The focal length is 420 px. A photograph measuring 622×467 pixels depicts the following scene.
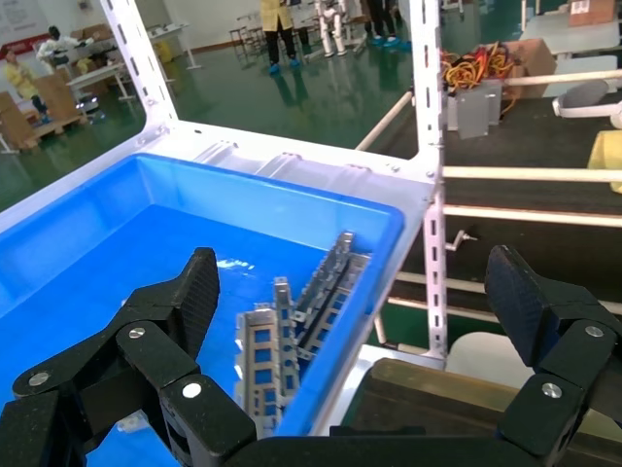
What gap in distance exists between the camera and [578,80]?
1.444 meters

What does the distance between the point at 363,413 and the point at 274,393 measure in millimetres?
326

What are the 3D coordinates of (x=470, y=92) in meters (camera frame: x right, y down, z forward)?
(0.483, -0.424, 1.260)

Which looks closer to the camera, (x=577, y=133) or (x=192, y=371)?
(x=192, y=371)

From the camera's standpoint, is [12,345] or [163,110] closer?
[12,345]

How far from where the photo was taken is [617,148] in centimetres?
99.7

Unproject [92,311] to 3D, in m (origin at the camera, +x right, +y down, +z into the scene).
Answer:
(-0.214, 0.077, 0.422)

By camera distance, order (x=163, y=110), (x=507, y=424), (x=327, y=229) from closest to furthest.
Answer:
(x=507, y=424), (x=327, y=229), (x=163, y=110)

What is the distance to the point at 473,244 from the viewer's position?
145.6 cm

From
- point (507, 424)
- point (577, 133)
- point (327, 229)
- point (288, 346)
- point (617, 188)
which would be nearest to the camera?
point (507, 424)

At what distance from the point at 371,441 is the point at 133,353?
60mm

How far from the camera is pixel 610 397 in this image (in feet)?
0.320

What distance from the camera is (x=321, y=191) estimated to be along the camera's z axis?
0.450 metres

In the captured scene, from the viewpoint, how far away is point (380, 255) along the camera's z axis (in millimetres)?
361

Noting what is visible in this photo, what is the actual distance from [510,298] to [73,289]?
0.444 metres

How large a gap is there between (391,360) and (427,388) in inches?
2.83

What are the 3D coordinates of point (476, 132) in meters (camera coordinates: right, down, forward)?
(0.517, -0.314, 1.300)

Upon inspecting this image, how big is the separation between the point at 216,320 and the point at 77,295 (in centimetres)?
15.7

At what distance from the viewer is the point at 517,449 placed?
0.068 metres

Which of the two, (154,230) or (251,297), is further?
(154,230)

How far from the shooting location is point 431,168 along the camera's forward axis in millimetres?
558

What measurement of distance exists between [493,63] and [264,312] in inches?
50.81

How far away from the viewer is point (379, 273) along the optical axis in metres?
0.347
